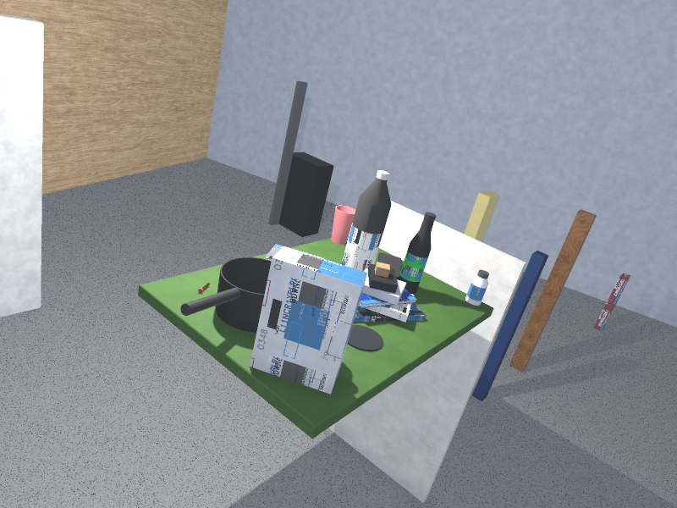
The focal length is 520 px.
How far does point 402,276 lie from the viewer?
1450mm

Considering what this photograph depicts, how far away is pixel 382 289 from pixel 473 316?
0.31 metres

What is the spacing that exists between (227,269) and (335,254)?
47.8cm

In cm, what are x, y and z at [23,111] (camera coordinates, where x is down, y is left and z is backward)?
(-54.6, 120.6, -199.5)

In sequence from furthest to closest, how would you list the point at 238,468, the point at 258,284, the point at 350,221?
1. the point at 238,468
2. the point at 350,221
3. the point at 258,284

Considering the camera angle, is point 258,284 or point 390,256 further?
point 390,256

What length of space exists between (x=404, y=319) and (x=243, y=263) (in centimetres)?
41.2

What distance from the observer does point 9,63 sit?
189.4 cm

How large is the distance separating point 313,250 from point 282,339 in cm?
63.5

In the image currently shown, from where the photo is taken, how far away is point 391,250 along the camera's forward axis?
70.74 inches

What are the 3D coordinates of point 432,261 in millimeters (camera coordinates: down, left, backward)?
(24, -308, -1704)

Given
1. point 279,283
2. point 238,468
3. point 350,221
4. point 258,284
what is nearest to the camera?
point 279,283

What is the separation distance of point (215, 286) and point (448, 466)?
4.533 ft

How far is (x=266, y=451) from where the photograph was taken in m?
1.95

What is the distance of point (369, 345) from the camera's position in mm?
1164

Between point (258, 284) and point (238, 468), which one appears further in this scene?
point (238, 468)

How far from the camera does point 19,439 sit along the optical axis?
1747 millimetres

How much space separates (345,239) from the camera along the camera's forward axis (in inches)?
65.54

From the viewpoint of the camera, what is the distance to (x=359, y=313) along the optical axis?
1259mm

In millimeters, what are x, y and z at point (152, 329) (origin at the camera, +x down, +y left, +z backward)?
(357, 876, -2460)

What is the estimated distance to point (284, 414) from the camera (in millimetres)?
942

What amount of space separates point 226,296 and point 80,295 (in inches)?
73.81
